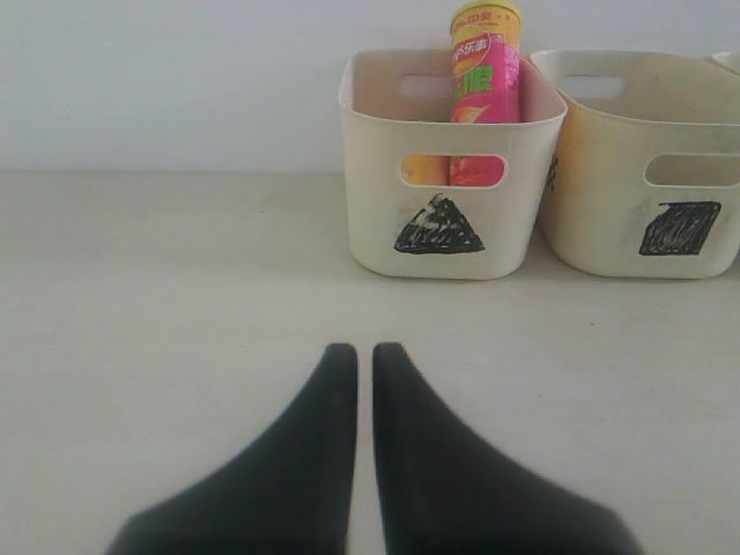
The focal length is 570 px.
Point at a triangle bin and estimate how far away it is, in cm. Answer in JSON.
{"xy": [371, 220], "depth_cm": 47.1}
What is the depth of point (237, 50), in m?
0.632
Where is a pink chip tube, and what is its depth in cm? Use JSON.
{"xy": [486, 72], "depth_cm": 54.1}
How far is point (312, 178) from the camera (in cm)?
69.9
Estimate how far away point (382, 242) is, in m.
0.480
